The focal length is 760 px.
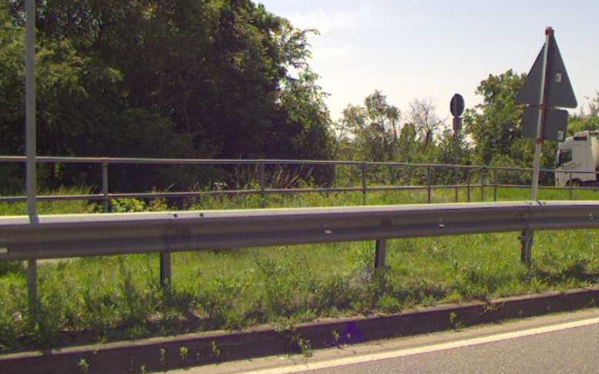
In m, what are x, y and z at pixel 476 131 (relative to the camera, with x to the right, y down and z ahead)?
(14.83, -4.51, 63.43)

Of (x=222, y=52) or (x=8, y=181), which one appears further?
(x=222, y=52)

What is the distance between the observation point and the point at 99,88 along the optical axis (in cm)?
2250

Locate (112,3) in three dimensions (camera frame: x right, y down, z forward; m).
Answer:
(-5.21, -4.96, 21.34)

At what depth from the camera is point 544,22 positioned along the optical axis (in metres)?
7.85

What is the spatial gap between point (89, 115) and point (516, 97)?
1501 centimetres

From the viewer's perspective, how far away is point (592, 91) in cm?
5878

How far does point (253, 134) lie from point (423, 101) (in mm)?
48331

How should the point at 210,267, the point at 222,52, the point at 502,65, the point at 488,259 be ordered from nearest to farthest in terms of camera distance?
1. the point at 210,267
2. the point at 488,259
3. the point at 222,52
4. the point at 502,65

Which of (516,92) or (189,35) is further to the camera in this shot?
(189,35)

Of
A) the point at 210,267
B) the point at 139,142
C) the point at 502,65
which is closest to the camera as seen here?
the point at 210,267

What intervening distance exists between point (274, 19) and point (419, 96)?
42.7m

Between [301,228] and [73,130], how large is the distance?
15708 millimetres

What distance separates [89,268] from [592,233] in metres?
6.65

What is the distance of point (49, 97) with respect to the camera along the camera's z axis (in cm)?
1825

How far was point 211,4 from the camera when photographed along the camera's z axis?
24922mm

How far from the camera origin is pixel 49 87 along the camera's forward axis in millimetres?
17894

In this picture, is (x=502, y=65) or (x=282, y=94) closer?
(x=282, y=94)

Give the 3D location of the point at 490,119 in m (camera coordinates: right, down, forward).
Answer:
(15.48, -5.26, 61.06)

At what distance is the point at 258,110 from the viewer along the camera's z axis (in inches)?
1145

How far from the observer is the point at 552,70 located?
7.89m

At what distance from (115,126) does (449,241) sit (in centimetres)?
1397

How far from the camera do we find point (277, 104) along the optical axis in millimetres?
29719
